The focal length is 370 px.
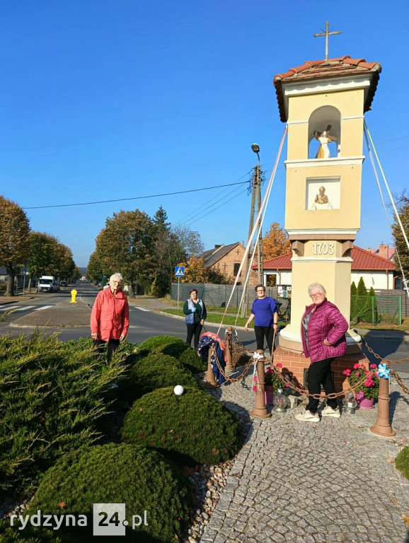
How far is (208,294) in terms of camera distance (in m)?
28.0

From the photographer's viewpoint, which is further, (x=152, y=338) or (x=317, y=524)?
(x=152, y=338)

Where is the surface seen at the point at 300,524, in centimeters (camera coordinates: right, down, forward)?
(68, 179, 262)

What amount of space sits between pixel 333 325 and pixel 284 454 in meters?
1.64

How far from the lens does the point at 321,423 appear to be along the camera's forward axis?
4.59 m

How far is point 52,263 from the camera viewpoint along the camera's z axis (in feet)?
190

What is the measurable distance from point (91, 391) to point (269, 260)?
32663 millimetres

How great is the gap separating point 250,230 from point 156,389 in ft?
51.7

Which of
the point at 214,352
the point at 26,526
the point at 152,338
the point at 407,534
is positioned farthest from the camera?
the point at 152,338

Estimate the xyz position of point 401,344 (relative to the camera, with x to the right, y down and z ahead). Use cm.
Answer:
(649, 241, 1224)

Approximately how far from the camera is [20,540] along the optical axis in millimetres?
1809

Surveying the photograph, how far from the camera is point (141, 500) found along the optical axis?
2393 millimetres

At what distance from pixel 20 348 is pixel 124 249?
1382 inches

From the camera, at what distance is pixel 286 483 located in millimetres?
3172

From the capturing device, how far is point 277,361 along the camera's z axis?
5855 millimetres

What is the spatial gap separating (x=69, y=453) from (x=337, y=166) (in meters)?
5.53

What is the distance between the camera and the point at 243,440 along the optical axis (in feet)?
13.2

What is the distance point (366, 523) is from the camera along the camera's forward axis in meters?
2.66

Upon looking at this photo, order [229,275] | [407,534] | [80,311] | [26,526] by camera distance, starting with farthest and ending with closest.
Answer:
1. [229,275]
2. [80,311]
3. [407,534]
4. [26,526]

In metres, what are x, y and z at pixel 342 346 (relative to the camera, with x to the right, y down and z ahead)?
(1.70, 0.92, 4.58)

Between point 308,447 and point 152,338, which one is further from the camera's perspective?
point 152,338

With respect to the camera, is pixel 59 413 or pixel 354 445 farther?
pixel 354 445

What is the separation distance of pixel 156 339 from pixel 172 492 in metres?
4.65
